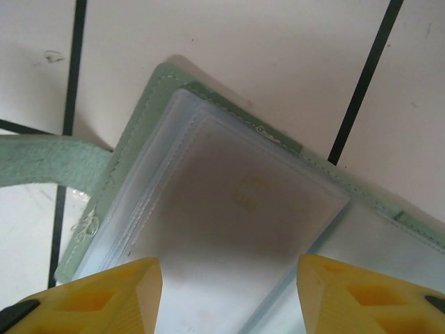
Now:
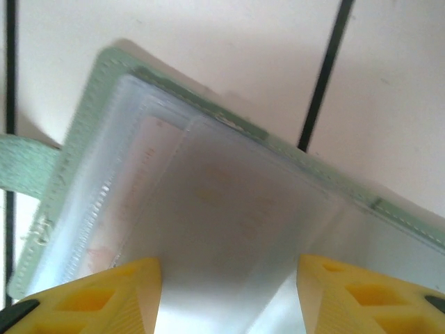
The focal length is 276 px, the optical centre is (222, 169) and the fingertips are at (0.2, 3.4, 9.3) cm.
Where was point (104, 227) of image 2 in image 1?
[149, 224]
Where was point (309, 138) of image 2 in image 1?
[341, 152]
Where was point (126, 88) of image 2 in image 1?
[178, 100]
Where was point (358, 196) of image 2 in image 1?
[382, 209]
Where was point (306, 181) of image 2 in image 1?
[334, 192]
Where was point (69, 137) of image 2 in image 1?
[122, 141]
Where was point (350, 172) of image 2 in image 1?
[375, 185]
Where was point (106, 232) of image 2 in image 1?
[148, 228]
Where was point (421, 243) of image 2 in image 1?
[436, 251]
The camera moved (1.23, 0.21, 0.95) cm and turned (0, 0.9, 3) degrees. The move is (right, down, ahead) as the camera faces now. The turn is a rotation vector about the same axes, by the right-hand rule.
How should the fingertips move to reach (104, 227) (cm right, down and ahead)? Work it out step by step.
In image 1: (149, 224)
Lens distortion: small
Corrected for the turn = (149, 224) rotated by (0, -0.9, -3) degrees = (147, 228)
Parallax in x = 147 - 104 = 43 px
Pixels from centre = 147 - 222 = -75 px
Depth = (focal length * move right - pixels from centre * move ahead) / parallax = (276 * 1.23 - (-75) * 0.95) / 43 = (339.48 - (-71.25)) / 43 = 410.73 / 43 = 9.6 cm
Right of the camera = (x - centre x) * depth / focal length = (104 - 222) * 9.6 / 276 = -4.1 cm
Down from the camera = (y - centre y) * depth / focal length = (227 - 169) * 9.6 / 276 = 2.0 cm
From the fingertips = (right, down, depth) - fingertips = (-4.1, 2.0, 9.6) - (0.2, 3.4, 9.3) = (-4.3, -1.4, 0.3) cm
Between the fingers? maybe
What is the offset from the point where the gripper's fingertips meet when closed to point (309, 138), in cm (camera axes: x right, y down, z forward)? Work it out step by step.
In image 1: (341, 152)
Lens distortion: small
Corrected for the turn = (341, 152) rotated by (0, -0.9, -3) degrees = (335, 146)
Parallax in x = 335 - 309 = 26 px
Pixels from centre = 335 - 222 = 113 px
Depth = (focal length * move right - pixels from centre * move ahead) / parallax = (276 * 1.23 - 113 * 0.95) / 26 = (339.48 - 107.35) / 26 = 232.13 / 26 = 8.9 cm
Right of the camera = (x - centre x) * depth / focal length = (309 - 222) * 8.9 / 276 = 2.8 cm
Down from the camera = (y - centre y) * depth / focal length = (138 - 169) * 8.9 / 276 = -1.0 cm
From the fingertips = (right, down, depth) - fingertips = (2.8, -1.0, 8.9) - (0.2, 3.4, 9.3) = (2.6, -4.4, -0.4) cm
Between the fingers? no
